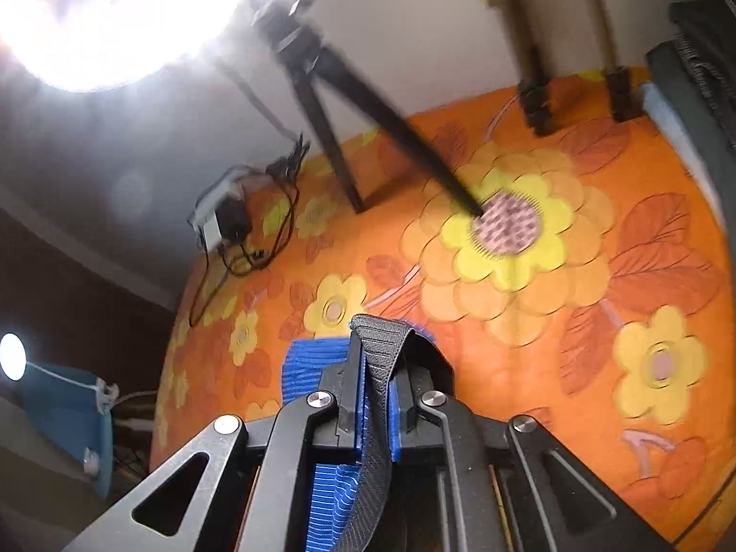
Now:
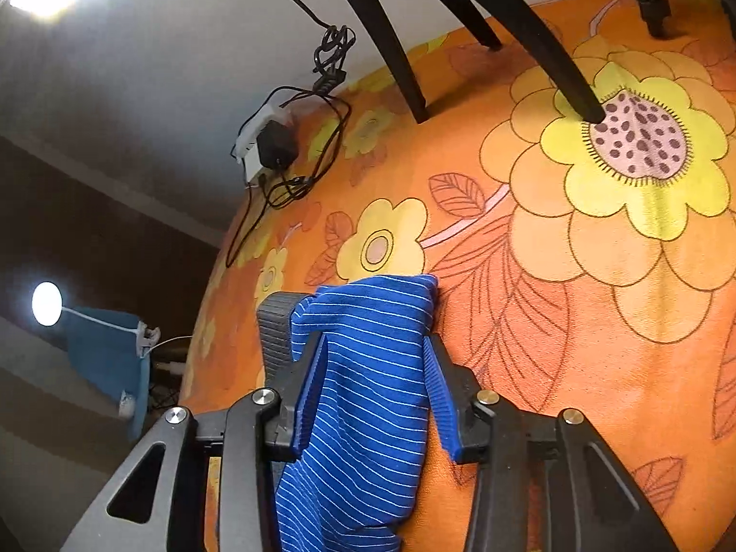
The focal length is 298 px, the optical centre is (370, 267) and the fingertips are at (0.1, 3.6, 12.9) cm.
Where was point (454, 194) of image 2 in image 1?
[384, 271]
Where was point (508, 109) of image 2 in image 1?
[420, 208]
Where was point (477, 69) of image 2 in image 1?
[399, 169]
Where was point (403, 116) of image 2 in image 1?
[344, 207]
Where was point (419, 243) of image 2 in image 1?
[363, 306]
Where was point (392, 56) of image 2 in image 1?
[336, 159]
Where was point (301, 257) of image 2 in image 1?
[272, 318]
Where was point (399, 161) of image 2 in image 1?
[344, 245]
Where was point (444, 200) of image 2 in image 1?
[378, 275]
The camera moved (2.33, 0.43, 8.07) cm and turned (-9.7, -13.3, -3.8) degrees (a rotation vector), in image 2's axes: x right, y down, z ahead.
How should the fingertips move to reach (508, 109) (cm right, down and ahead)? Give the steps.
Same point in image 1: (420, 208)
Lens distortion: too large to triangulate
Depth ≈ 14.1 cm
Right of the camera ≈ 7.9 cm
Down from the camera ≈ -9.1 cm
Offset = (right, down, depth) - fingertips = (7.9, -9.1, 14.1) - (0.1, 3.6, 12.9) = (7.8, -12.7, 1.2) cm
Between the fingers? no
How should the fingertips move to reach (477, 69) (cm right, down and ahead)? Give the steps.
Same point in image 1: (399, 169)
Lens distortion: too large to triangulate
Depth ≈ 17.3 cm
Right of the camera ≈ 7.8 cm
Down from the camera ≈ -14.6 cm
Offset = (right, down, depth) - fingertips = (7.8, -14.6, 17.3) - (0.1, 3.6, 12.9) = (7.7, -18.2, 4.4) cm
Between the fingers? no
